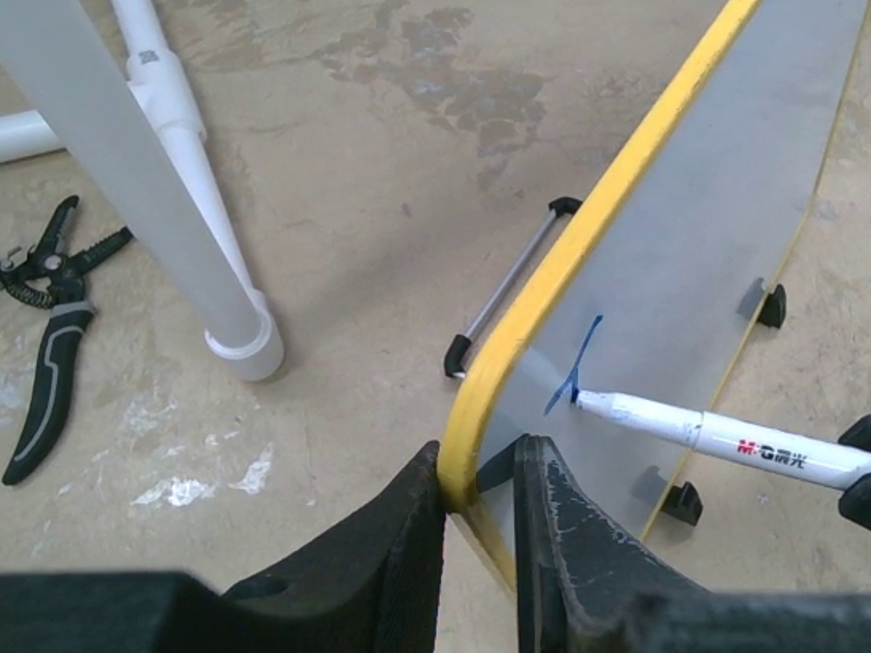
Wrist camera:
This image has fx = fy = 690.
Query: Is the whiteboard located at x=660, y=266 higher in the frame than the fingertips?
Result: Yep.
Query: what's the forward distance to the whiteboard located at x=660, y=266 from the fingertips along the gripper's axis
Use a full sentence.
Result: The gripper's remaining advance to be level with the whiteboard located at x=660, y=266 is 5.8 centimeters.
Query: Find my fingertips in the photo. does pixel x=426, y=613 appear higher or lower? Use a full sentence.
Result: Pixel x=426, y=613 is lower in the photo.
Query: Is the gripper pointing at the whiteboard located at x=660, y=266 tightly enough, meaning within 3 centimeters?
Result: nope
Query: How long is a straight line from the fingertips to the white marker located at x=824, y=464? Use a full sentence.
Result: The separation between the fingertips and the white marker located at x=824, y=464 measures 7.3 centimeters.
